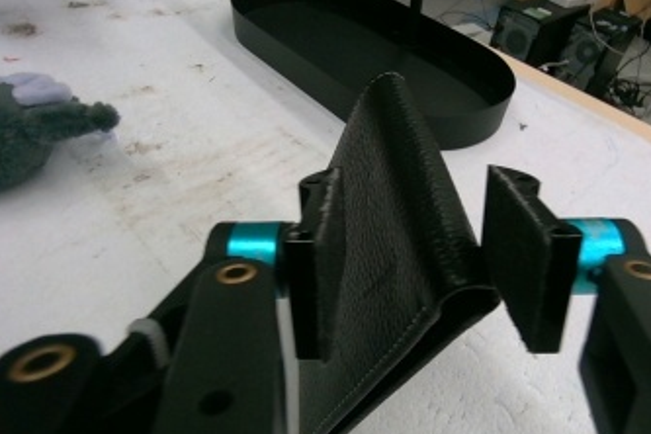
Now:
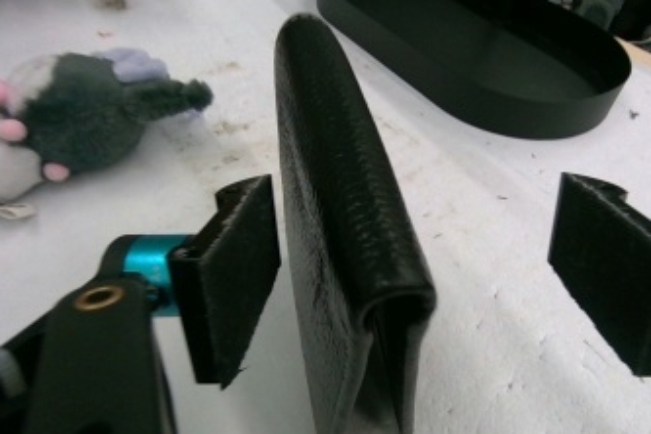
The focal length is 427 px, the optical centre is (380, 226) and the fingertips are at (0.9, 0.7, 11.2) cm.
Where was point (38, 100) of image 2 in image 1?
out of view
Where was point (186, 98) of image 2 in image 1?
[90, 120]
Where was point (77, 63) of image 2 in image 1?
out of view
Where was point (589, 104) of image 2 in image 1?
[482, 117]
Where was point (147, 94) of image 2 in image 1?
[49, 117]
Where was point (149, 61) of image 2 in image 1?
[53, 85]
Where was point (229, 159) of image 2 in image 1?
[141, 177]
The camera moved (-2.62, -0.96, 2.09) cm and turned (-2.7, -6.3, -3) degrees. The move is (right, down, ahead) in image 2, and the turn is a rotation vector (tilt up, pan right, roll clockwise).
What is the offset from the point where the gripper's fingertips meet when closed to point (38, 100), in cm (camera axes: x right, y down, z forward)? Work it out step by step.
Match in image 1: out of view, so can't triangulate
Estimated depth ≈ 19.2 cm
Right of the camera ≈ -15.6 cm
Down from the camera ≈ -5.7 cm
Offset = (right, down, depth) - fingertips = (-15.6, -5.7, 19.2) - (0.9, 0.7, 11.2) = (-16.5, -6.4, 8.0) cm
Would closing now pinch that exact spot? no
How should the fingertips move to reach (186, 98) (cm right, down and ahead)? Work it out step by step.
Match in image 1: (90, 120)
Lens distortion: small, but there's too little parallax to triangulate reliably
Estimated depth ≈ 21.4 cm
Right of the camera = (x - centre x) · depth / focal length = (186 - 380) · 21.4 / 427 = -9.7 cm
Down from the camera = (y - centre y) · depth / focal length = (98 - 226) · 21.4 / 427 = -6.4 cm
Offset = (right, down, depth) - fingertips = (-9.7, -6.4, 21.4) - (0.9, 0.7, 11.2) = (-10.6, -7.1, 10.2) cm
Would closing now pinch that exact spot? no
